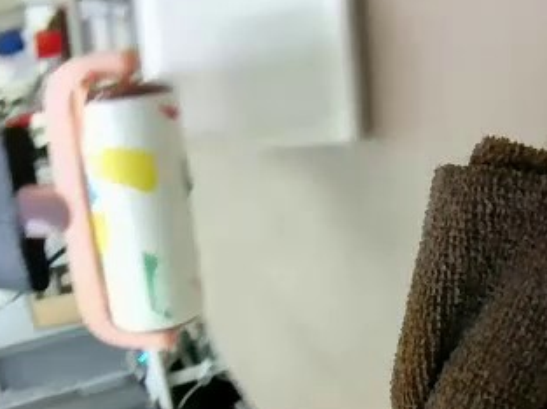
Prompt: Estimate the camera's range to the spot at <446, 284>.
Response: about 12.2 centimetres

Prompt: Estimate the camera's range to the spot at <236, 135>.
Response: about 32.6 centimetres

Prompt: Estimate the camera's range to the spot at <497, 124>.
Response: about 22.7 centimetres

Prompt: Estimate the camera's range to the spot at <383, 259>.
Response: about 33.0 centimetres

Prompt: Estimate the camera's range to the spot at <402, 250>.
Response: about 31.1 centimetres

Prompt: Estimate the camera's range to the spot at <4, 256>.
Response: about 27.7 centimetres

